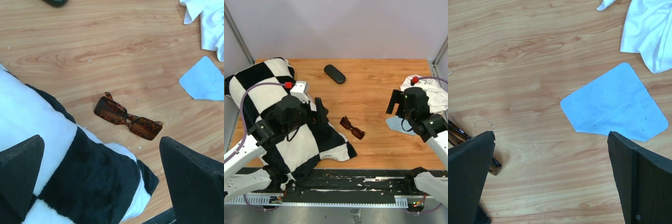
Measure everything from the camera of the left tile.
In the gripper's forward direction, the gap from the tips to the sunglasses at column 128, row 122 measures 17.6 cm.
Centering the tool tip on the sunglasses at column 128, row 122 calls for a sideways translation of 5.0 cm right.
